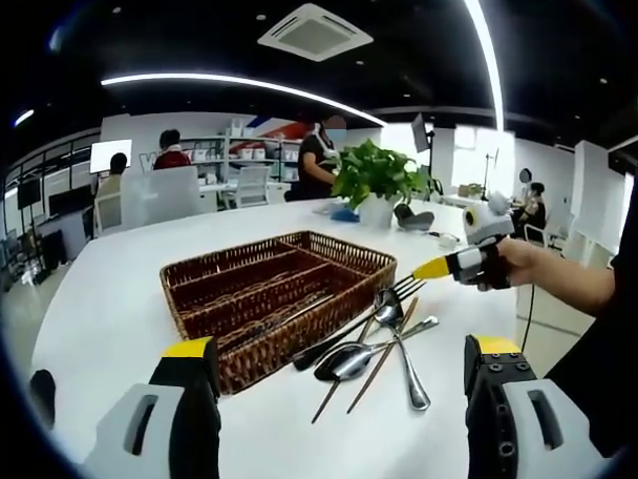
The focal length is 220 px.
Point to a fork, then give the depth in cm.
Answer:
[395, 293], 30.2 cm

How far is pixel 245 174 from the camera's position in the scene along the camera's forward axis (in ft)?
7.473

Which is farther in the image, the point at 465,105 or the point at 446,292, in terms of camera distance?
the point at 465,105

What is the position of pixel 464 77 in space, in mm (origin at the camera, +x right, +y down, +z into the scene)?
(2084, -2439, 2070)

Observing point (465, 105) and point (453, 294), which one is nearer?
point (453, 294)

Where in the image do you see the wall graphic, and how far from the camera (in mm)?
[281, 127], 4177 mm

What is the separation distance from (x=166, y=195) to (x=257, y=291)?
0.947 meters

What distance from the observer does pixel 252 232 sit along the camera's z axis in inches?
27.14

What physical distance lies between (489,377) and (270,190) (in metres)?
3.060

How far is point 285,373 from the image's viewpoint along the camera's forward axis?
0.665 ft

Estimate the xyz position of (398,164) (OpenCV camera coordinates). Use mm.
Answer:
(253, -244, 655)

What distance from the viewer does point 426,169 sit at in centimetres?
189.8

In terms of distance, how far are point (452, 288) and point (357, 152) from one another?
56.6 centimetres

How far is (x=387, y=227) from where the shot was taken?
0.810 m

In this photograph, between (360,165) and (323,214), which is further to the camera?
(323,214)

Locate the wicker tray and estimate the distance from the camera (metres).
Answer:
(239,357), 0.166 metres

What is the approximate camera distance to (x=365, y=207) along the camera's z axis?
79.9 cm

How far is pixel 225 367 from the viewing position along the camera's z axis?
156 mm

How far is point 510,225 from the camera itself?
0.245 metres

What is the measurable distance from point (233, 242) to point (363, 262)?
366mm
